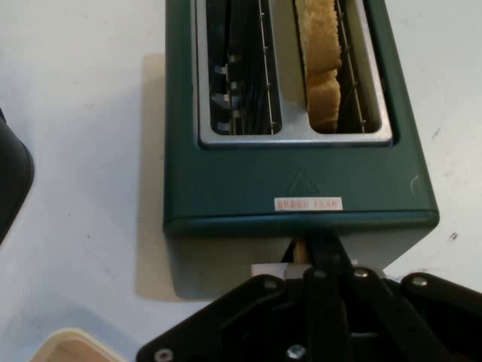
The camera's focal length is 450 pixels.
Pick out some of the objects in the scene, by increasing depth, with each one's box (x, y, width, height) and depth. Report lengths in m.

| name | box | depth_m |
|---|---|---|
| bread slice | [295, 0, 46, 133] | 0.194 |
| green toaster | [163, 0, 276, 296] | 0.206 |
| black plastic object | [0, 109, 34, 135] | 0.346 |

